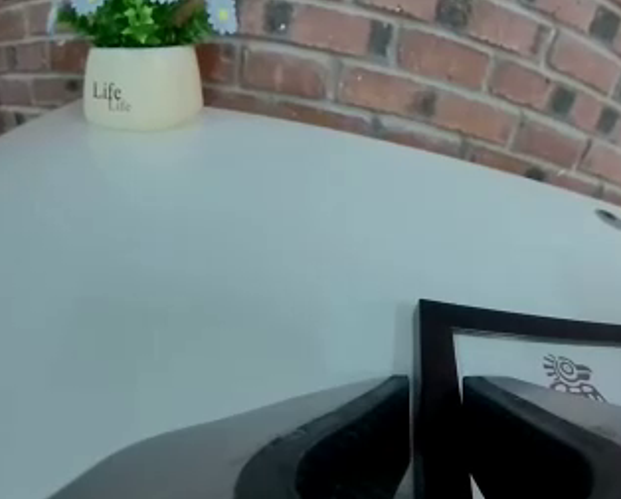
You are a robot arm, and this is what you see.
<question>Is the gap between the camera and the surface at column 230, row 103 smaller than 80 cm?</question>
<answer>Yes.</answer>
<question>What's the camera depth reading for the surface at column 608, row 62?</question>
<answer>Looks like 20.6 cm.</answer>
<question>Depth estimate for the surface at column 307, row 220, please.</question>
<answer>About 20.3 cm.</answer>
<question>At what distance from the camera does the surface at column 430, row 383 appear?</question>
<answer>I'd estimate 11.0 cm.</answer>
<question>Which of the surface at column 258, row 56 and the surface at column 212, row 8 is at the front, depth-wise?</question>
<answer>The surface at column 212, row 8 is closer to the camera.</answer>
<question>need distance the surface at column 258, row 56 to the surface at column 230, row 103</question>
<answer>Straight line: 7.1 cm.</answer>
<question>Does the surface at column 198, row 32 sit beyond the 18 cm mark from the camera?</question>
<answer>Yes.</answer>
